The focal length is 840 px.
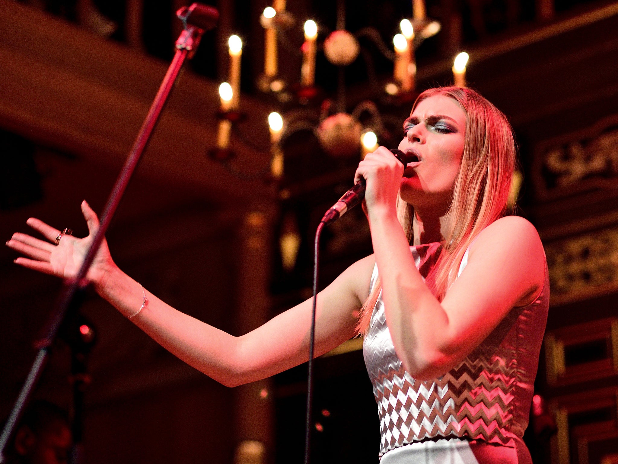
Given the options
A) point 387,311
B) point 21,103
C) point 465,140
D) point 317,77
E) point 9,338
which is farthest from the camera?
point 9,338

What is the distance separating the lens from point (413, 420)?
156cm

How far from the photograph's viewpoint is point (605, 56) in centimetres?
501

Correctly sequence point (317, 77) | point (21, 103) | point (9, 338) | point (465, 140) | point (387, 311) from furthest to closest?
1. point (9, 338)
2. point (317, 77)
3. point (21, 103)
4. point (465, 140)
5. point (387, 311)

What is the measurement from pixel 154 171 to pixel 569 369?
3102 millimetres

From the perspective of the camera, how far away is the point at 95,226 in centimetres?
165

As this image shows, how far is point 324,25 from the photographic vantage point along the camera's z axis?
631cm

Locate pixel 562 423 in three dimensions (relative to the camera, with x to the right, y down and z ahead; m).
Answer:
(1.43, 1.08, 4.73)

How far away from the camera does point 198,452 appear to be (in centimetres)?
656

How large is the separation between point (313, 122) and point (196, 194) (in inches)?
41.7

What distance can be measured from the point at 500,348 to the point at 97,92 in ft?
14.8

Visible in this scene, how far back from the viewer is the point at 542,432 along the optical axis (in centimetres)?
225

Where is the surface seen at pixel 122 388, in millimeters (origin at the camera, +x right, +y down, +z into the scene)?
(-1543, 1295, 6973)

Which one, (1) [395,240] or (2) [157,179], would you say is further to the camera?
(2) [157,179]

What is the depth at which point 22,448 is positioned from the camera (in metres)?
3.03

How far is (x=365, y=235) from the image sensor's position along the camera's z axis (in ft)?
19.0

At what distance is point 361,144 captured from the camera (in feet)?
17.0

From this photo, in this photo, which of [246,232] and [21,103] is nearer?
[21,103]

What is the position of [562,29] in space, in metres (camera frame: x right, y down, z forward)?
(1.57, -1.26, 5.23)

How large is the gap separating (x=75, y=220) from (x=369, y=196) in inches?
253

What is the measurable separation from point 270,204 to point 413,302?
5.14 meters

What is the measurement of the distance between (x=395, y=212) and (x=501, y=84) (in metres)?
4.14

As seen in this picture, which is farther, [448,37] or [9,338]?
[9,338]
